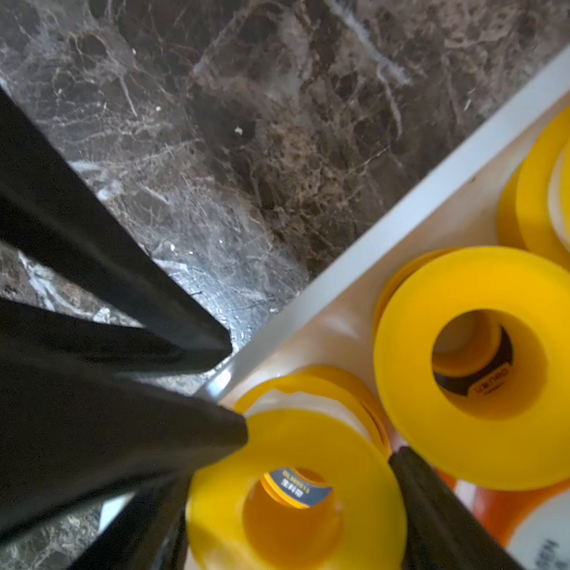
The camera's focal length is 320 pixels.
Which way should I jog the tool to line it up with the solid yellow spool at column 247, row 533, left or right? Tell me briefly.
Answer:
Measured against the claw, the solid yellow spool at column 247, row 533 lies left.
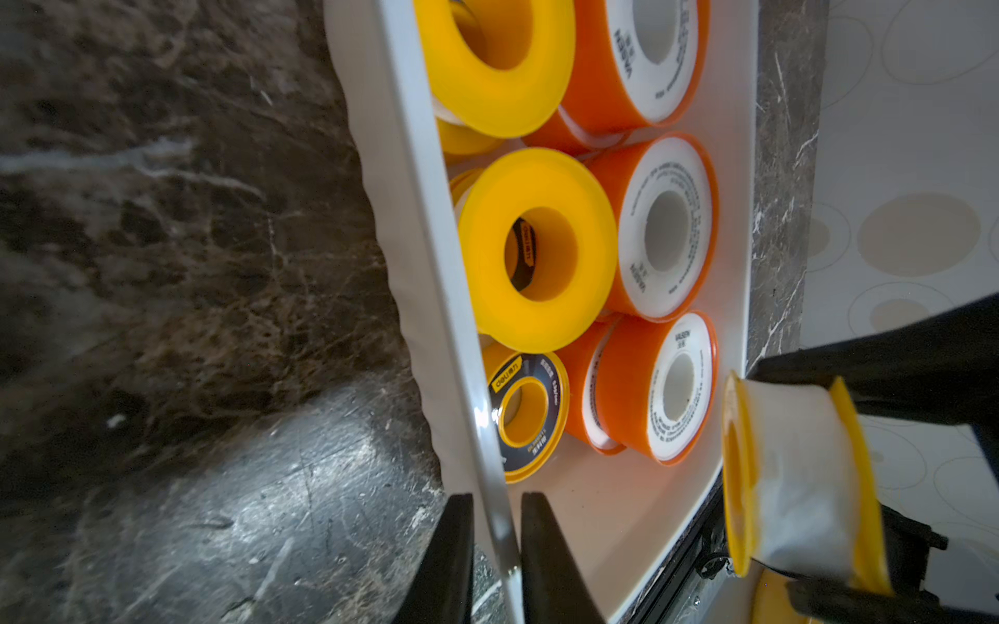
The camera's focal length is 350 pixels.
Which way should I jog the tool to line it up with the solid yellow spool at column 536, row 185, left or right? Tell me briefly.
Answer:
Measured against the claw, the solid yellow spool at column 536, row 185 lies right.
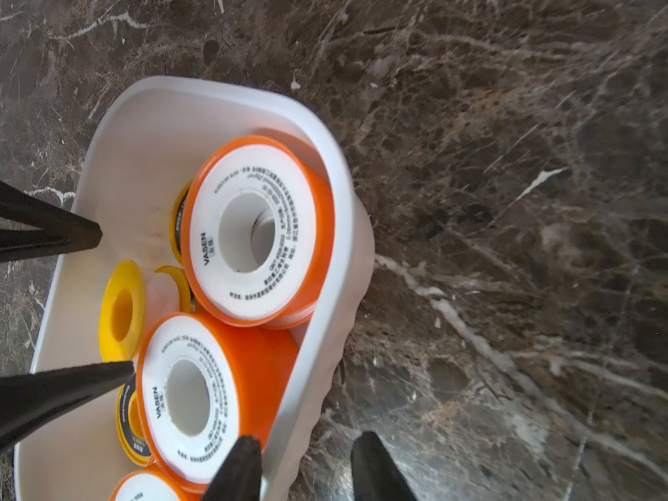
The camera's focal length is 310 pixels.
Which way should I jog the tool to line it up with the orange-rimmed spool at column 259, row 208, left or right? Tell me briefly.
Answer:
Measured against the claw, the orange-rimmed spool at column 259, row 208 lies left.
